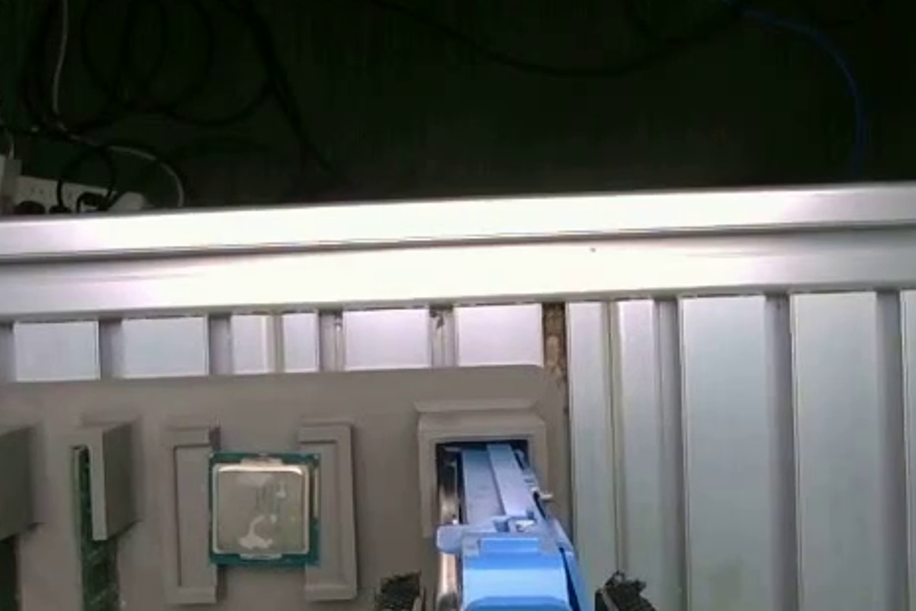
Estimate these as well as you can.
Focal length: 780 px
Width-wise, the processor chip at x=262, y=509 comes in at 4 centimeters.
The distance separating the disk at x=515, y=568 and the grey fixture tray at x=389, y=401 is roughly 15 centimeters.
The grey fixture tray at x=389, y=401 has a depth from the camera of 27 centimeters.
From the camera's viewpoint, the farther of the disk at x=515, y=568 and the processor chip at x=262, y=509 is the processor chip.
